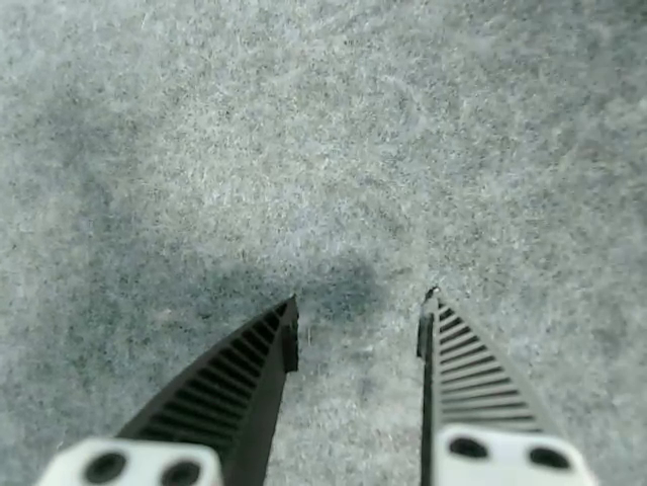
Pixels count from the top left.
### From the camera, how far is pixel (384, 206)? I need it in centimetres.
14.9

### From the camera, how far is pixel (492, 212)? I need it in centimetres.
14.2

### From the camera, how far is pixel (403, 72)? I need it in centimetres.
15.0

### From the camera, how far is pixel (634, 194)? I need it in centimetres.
13.4

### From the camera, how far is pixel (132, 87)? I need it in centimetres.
17.1

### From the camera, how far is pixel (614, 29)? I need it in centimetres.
13.8

